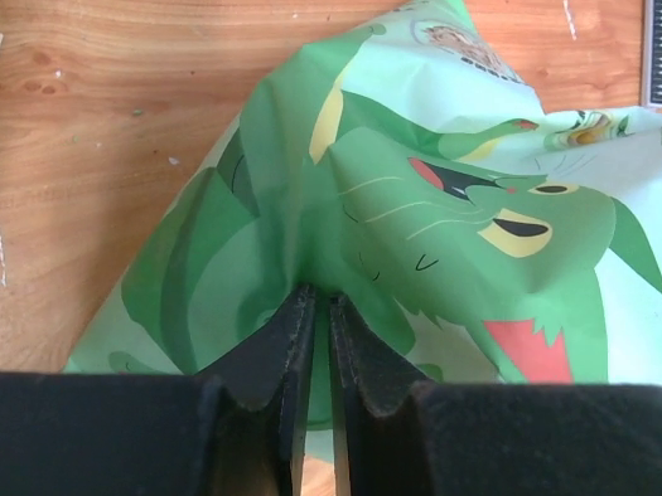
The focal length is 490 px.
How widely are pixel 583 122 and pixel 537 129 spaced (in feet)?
0.05

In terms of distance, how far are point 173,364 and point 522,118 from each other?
5.82 inches

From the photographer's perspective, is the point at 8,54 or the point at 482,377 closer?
the point at 482,377

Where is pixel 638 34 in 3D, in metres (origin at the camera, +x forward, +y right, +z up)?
(0.358, 0.225, 0.156)

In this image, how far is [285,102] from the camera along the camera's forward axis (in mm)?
148

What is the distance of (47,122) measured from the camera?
176mm

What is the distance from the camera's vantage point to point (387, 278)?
126 mm

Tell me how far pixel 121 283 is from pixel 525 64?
261mm

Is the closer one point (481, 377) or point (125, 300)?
point (481, 377)

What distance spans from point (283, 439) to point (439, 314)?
5.3 cm

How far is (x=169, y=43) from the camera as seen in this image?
0.20 metres

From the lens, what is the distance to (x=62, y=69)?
0.585 ft

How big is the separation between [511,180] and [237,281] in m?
0.09

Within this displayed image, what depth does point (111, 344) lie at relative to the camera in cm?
17.8

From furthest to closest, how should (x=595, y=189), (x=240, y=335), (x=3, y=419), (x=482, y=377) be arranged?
(x=240, y=335)
(x=595, y=189)
(x=482, y=377)
(x=3, y=419)

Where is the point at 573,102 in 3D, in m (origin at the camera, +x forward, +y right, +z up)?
(0.322, 0.158, 0.095)

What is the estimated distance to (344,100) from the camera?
14.5 cm

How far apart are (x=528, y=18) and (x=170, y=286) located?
0.27 metres

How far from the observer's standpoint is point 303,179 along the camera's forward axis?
13.8 centimetres

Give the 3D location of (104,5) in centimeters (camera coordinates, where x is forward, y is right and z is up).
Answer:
(18.4, -8.8, 9.4)

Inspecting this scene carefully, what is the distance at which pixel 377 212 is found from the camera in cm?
12.6

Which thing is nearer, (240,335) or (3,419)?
(3,419)

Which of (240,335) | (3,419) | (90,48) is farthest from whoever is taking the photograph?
(90,48)
